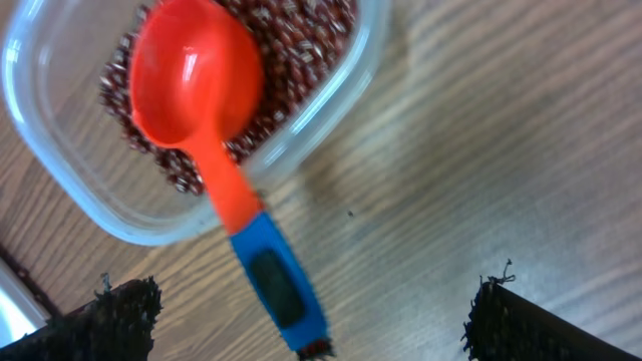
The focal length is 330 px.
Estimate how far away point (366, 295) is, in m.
0.204
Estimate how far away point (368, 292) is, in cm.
20.3
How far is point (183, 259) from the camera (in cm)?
23.1
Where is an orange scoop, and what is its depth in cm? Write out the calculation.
Position in the image: (197, 70)
Opposite edges: (134, 115), (250, 117)
Apparent size = √((250 - 134)² + (117 - 115)²) = 116 px
Real size ≈ 5.2 cm
Distance from the camera = focal length · real size / apparent size = 330 · 5.2 / 116 = 14.8 cm
